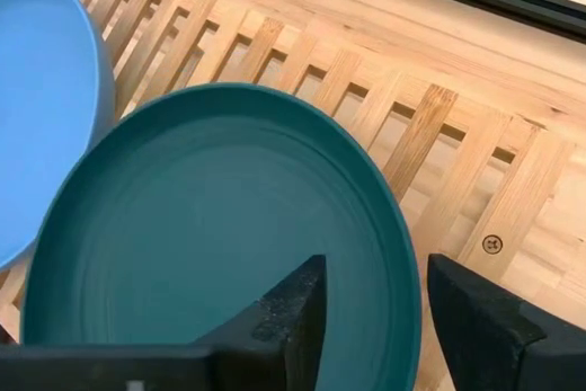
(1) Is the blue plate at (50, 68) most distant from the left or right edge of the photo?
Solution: Right
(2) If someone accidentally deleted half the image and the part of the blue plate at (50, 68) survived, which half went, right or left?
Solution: Right
